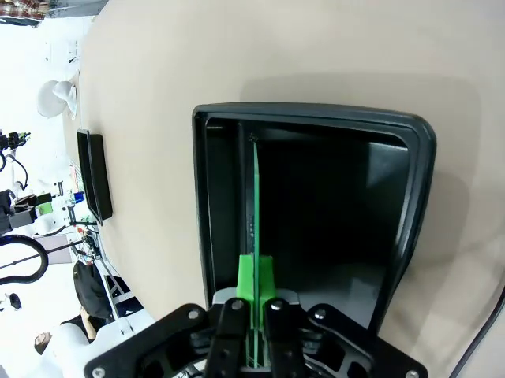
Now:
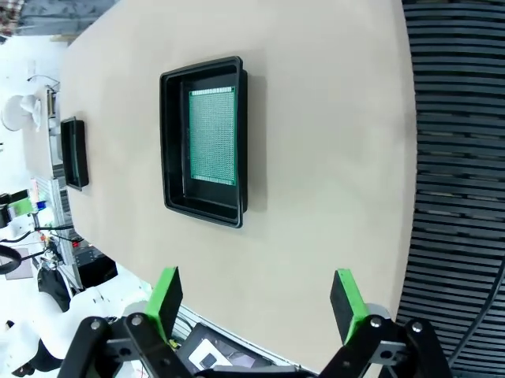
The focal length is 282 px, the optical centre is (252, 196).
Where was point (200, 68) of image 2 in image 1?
[295, 116]
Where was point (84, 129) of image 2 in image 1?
[103, 144]
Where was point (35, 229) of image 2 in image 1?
[71, 224]
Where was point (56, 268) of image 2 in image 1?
[93, 261]
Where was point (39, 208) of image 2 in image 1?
[77, 199]
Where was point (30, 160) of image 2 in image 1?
[69, 147]
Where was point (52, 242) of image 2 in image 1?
[89, 236]
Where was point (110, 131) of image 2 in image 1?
[130, 162]
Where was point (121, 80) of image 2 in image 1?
[140, 91]
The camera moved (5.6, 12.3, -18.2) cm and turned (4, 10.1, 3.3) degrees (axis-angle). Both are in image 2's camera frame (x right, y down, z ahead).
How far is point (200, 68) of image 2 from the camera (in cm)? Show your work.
Match in image 1: (295, 116)
Lens distortion: too large to triangulate
Estimated depth ≈ 30.3 cm
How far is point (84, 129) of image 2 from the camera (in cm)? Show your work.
Match in image 1: (103, 144)
Lens distortion: too large to triangulate
Estimated depth ≈ 60.0 cm
